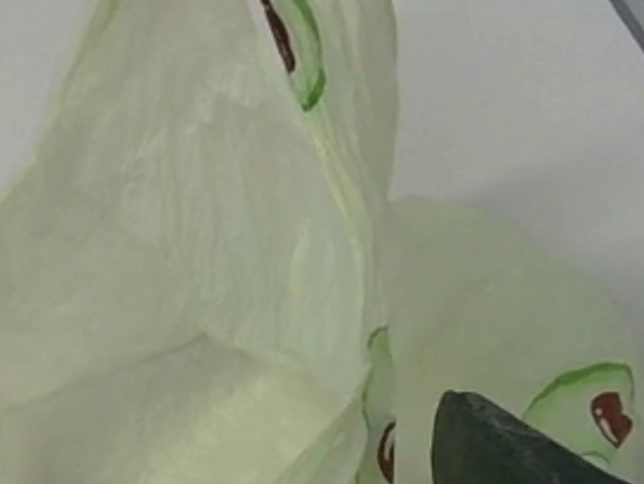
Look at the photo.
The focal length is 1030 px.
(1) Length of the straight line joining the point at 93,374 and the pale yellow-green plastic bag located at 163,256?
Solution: About 0.142 meters apart.
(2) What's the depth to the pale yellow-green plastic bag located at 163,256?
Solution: Looks like 0.421 meters.
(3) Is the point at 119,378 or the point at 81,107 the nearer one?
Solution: That would be the point at 81,107.
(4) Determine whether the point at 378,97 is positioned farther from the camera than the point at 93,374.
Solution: nope
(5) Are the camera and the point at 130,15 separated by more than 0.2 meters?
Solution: yep
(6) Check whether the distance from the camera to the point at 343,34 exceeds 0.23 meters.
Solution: yep
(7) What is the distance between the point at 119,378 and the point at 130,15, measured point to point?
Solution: It's about 0.247 meters.
